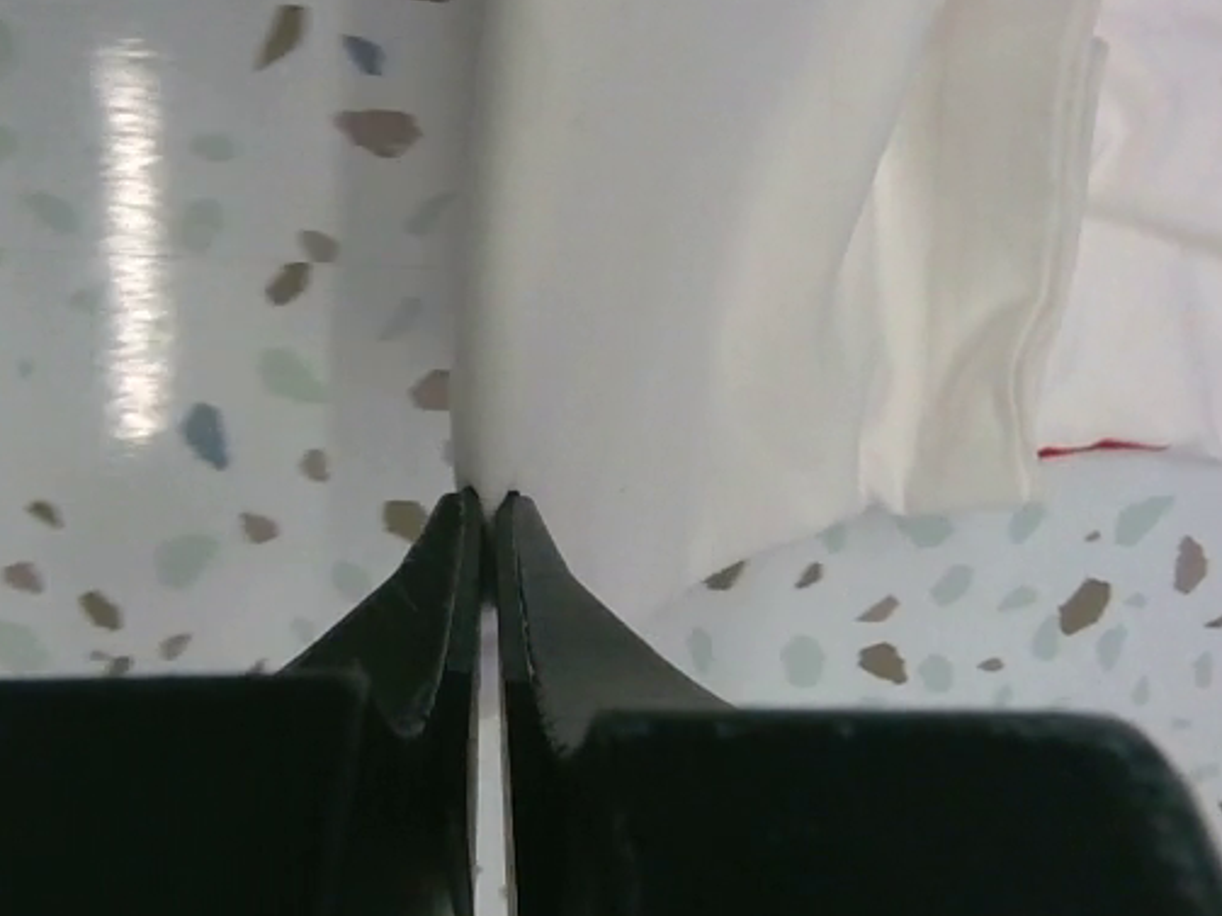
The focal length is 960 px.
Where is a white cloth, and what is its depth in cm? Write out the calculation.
Position in the image: (788, 86)
Edge pixels: (477, 171), (1074, 227)
Span in the image = sqrt((1074 - 477)^2 + (227 - 171)^2) = 600 px
Actual span: about 16.1 cm
Depth = focal length * actual span / span in the image = 960 * 16.1 / 600 = 25.8 cm
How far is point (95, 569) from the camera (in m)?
0.267
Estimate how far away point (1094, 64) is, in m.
0.248
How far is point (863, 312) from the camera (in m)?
0.265
